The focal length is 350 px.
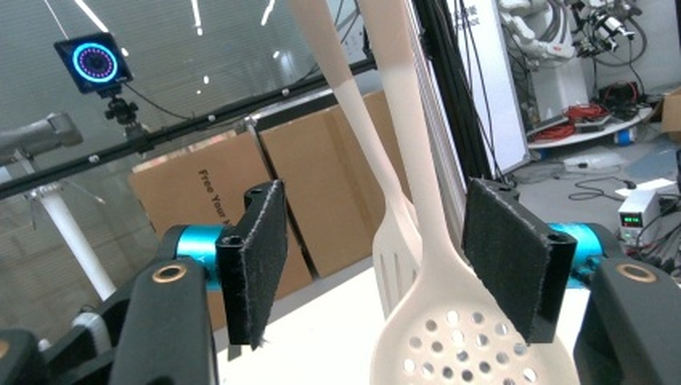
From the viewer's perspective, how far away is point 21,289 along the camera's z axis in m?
2.194

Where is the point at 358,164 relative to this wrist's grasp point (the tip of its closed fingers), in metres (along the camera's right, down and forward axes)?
(0.092, -0.160, 1.865)

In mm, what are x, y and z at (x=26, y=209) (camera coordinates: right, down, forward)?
(-1946, 111, 2140)

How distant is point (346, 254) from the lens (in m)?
2.030

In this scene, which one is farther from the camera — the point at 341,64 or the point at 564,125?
the point at 564,125

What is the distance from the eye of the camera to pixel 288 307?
73.41 inches

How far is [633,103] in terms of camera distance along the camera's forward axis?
244.8cm

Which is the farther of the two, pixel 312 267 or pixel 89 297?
pixel 89 297

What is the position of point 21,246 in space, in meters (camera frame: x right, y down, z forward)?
(-1.995, 0.343, 2.162)

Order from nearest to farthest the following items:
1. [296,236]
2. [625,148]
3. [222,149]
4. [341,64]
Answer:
[341,64] < [222,149] < [296,236] < [625,148]

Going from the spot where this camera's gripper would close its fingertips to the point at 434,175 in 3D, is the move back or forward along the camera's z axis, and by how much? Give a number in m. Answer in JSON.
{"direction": "forward", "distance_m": 0.061}

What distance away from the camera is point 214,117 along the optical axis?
3.543 feet

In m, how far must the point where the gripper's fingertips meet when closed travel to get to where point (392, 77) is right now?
0.069

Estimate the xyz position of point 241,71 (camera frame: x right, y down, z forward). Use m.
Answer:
(-0.751, -0.909, 2.629)

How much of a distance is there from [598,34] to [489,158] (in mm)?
1698

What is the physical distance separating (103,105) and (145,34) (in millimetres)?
560

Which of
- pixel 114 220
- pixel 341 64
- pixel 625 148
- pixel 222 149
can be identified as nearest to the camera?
pixel 341 64

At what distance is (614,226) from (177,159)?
204.5 cm

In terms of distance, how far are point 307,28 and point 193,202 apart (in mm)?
1746

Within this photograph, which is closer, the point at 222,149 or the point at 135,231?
the point at 222,149

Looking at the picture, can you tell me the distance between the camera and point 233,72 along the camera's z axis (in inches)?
102.68

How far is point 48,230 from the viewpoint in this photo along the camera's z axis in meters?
2.194

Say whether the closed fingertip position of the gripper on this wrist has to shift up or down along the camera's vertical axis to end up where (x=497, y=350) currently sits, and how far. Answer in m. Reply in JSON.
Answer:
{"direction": "down", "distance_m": 0.078}

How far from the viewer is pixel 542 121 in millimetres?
2676

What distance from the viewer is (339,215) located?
78.24 inches

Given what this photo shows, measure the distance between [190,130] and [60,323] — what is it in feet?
6.939

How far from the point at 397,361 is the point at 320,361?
248 mm
